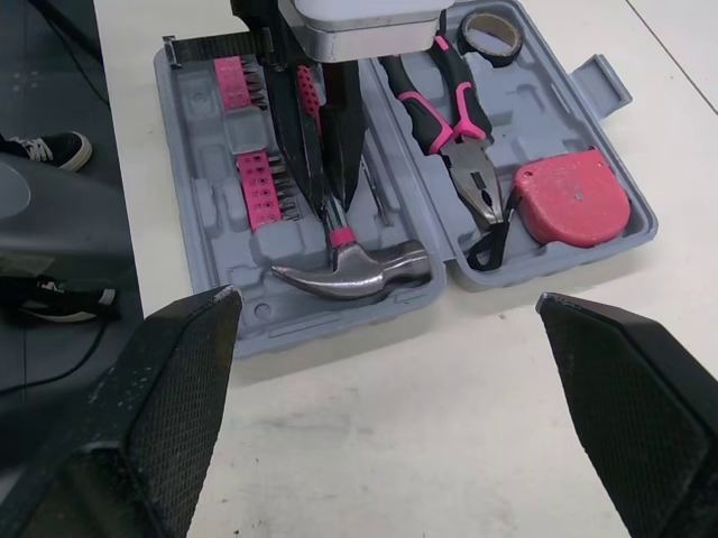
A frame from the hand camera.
<question>What's the 3D distance pixel <220, 238> to the tape roll at pixel <494, 34>? In inches, please. No need to be exact.</question>
<answer>9 inches.</answer>
<question>If I'm looking through this camera, how far away is the pliers at pixel <468, 168>? In inches, please. No need to be exact.</question>
<answer>10 inches.</answer>
<question>How far is it from pixel <294, 385> over to the tape measure at pixel <571, 196>? In inches, please. No need to be exact.</question>
<answer>7 inches.</answer>
<question>Please tell me the depth of the tape measure at pixel <571, 196> as seen from the camera. In inches, please. No need to be exact.</question>
<answer>9 inches.</answer>
<question>Find the distance between the tape roll at pixel <494, 34> and the camera. In inches, please. No need to be exact.</question>
<answer>12 inches.</answer>
<question>Can you measure the pliers at pixel <468, 168> to pixel <417, 85>? In inches, please. No need to be exact.</question>
<answer>3 inches.</answer>
<question>How far does pixel <395, 203> lie from the point of view of this shot? In inches, please. No need to be exact.</question>
<answer>9 inches.</answer>
